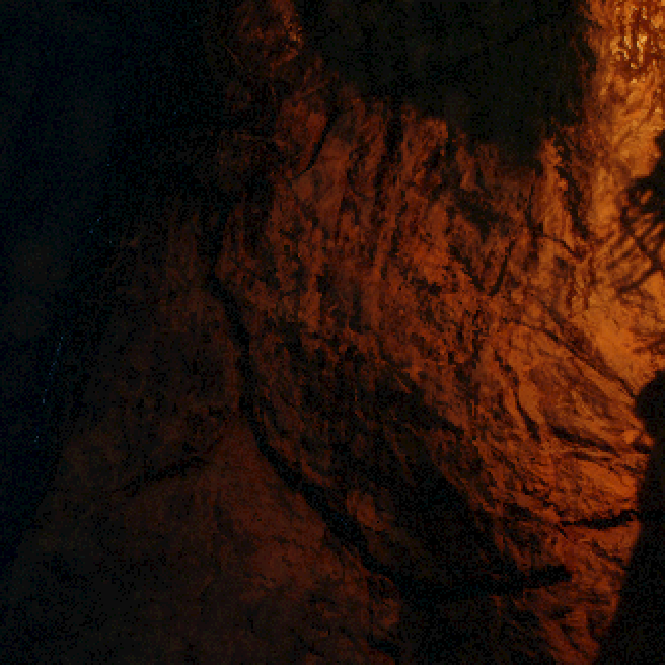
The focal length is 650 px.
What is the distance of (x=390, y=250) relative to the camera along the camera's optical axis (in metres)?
3.63

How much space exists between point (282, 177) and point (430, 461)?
1898mm

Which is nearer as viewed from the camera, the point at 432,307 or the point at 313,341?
the point at 432,307

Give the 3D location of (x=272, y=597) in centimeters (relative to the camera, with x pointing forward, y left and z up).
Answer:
(358, 34, -152)

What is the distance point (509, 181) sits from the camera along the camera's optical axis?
342cm

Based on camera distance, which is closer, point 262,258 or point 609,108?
point 609,108

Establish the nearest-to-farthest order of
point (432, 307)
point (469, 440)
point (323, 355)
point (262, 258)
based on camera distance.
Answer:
point (469, 440) → point (432, 307) → point (323, 355) → point (262, 258)

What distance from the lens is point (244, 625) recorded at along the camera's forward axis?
3556 millimetres

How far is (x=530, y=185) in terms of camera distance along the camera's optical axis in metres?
3.34

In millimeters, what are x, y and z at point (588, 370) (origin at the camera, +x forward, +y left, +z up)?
(3045, -1124, -180)

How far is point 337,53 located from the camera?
13.3 feet

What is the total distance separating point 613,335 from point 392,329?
1.03m

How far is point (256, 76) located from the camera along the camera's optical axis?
4067mm

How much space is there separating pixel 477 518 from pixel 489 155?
72.1 inches

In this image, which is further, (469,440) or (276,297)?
(276,297)

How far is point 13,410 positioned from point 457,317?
10.8 feet

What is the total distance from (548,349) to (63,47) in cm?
440

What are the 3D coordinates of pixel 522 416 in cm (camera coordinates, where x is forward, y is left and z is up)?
(306, -85, -39)

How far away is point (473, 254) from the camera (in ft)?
11.2

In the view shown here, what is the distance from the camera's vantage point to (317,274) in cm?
375

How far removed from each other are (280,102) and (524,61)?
4.57 feet

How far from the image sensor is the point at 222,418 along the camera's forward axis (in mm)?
3925

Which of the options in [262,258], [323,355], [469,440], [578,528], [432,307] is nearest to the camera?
[578,528]
